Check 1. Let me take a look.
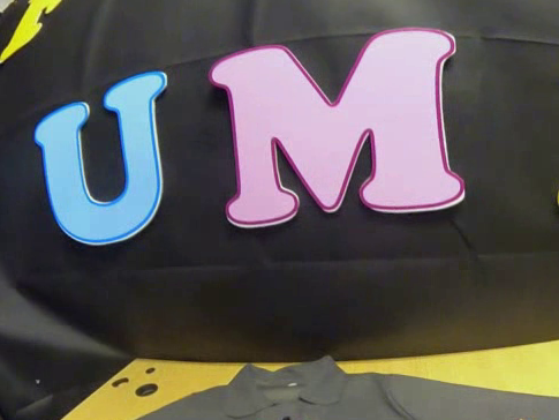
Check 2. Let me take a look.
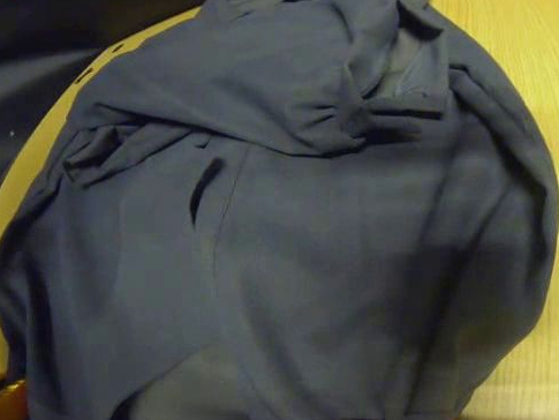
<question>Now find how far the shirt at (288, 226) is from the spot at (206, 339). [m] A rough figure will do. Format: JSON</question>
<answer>{"estimate_m": 0.08}</answer>
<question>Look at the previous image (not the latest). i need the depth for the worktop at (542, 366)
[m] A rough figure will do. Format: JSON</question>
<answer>{"estimate_m": 0.48}</answer>
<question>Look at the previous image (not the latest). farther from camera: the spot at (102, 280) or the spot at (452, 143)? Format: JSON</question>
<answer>{"estimate": "spot at (102, 280)"}</answer>
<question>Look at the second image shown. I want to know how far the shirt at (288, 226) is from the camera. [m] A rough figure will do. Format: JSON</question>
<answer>{"estimate_m": 0.19}</answer>
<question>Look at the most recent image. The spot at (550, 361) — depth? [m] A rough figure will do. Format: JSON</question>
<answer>{"estimate_m": 0.11}</answer>
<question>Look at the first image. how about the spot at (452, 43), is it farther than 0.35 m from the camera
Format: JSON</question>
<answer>{"estimate": true}</answer>
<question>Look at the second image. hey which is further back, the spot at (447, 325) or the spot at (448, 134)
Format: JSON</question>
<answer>{"estimate": "spot at (448, 134)"}</answer>
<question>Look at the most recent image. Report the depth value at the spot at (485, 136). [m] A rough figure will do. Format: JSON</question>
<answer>{"estimate_m": 0.17}</answer>
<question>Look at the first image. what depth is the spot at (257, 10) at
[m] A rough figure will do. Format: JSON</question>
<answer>{"estimate_m": 0.52}</answer>
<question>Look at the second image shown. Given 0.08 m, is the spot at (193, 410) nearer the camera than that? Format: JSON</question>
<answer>{"estimate": false}</answer>
